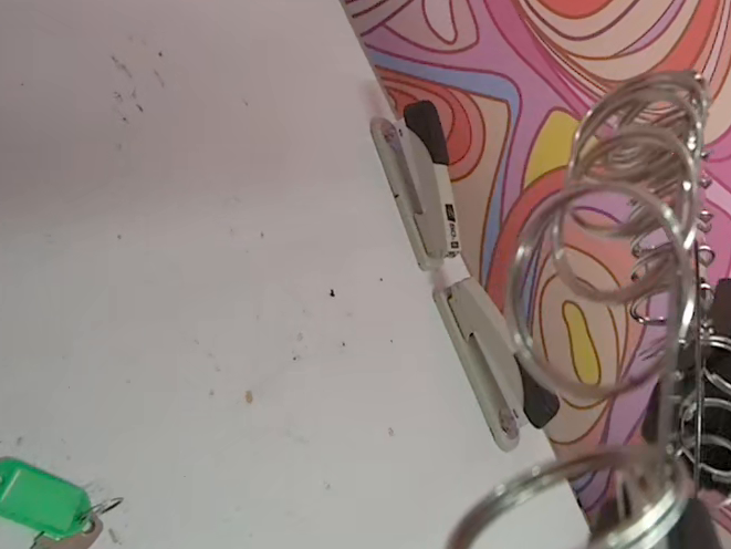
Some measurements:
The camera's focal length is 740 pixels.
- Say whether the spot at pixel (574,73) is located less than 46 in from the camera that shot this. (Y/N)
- Y
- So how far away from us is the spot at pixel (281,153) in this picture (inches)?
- Roughly 26.2 in
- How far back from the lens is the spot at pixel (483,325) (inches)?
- Roughly 28.4 in
